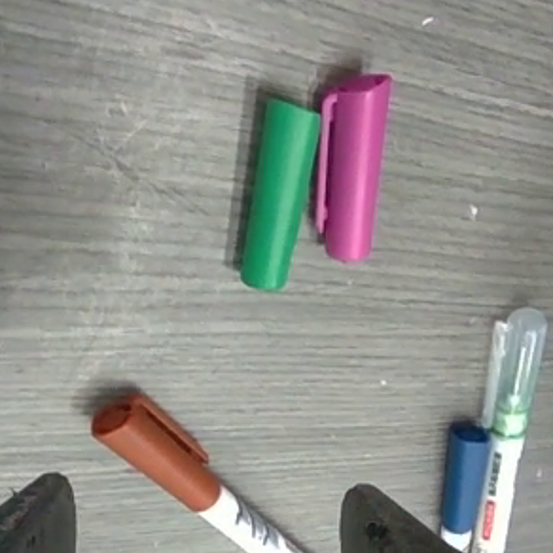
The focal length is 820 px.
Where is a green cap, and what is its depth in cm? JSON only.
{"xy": [286, 152], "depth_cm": 17.1}
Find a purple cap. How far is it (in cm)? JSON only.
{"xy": [355, 110], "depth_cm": 17.4}
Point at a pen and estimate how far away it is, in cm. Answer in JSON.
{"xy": [137, 428], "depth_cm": 19.0}
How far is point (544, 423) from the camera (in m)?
0.282
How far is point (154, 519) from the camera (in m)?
0.222
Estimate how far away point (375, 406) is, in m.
0.239
